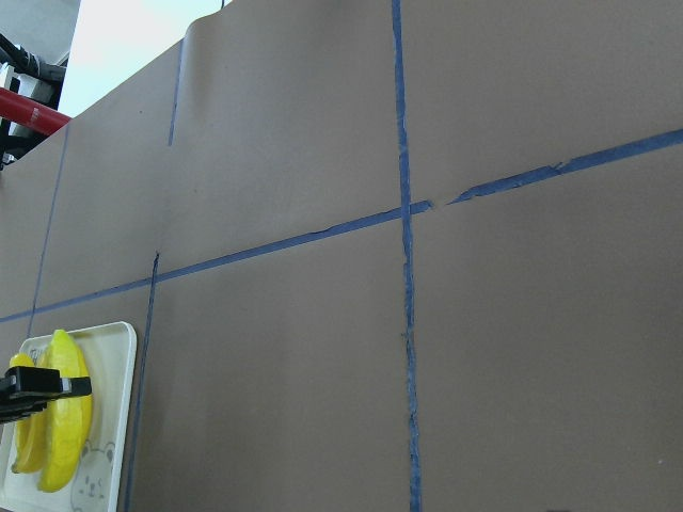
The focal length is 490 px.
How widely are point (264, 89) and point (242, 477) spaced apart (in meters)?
0.446

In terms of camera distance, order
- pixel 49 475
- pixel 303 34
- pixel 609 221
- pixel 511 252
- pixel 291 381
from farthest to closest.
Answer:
1. pixel 49 475
2. pixel 303 34
3. pixel 291 381
4. pixel 511 252
5. pixel 609 221

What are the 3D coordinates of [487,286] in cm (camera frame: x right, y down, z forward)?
(11.0, 2.4, 37.5)

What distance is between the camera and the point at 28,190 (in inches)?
42.93

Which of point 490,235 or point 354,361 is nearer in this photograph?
point 490,235

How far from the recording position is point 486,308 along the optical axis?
371mm

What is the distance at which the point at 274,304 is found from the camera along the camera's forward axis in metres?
0.514

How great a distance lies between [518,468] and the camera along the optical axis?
330 millimetres

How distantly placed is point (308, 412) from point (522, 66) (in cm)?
35.0

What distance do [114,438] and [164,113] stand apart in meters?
0.477

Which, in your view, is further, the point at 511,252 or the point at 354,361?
the point at 354,361

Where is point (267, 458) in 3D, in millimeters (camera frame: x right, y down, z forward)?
(-72, 195, 471)

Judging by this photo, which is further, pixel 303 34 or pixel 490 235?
pixel 303 34

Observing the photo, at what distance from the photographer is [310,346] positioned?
47.0 cm

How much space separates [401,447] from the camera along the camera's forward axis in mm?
387

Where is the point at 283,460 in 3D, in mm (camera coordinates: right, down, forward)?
(-55, 192, 458)

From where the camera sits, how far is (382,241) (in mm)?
446

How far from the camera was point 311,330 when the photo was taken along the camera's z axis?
0.474 meters

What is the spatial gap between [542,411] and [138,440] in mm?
492

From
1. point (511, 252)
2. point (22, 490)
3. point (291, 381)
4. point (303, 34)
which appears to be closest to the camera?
point (511, 252)

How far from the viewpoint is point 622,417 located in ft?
0.987

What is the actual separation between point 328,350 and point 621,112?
0.990 ft

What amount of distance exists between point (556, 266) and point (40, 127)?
1247mm
